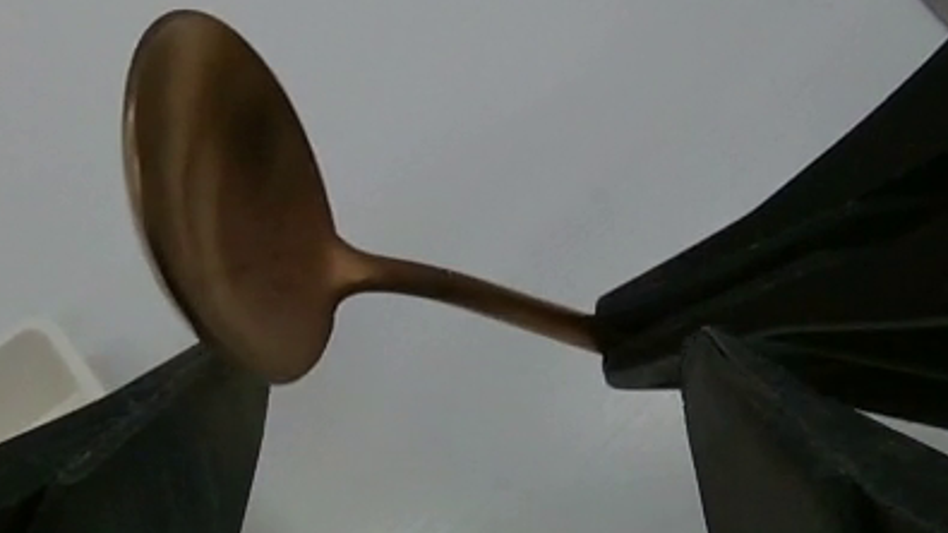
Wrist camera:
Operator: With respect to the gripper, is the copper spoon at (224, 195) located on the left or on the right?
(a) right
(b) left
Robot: (b) left
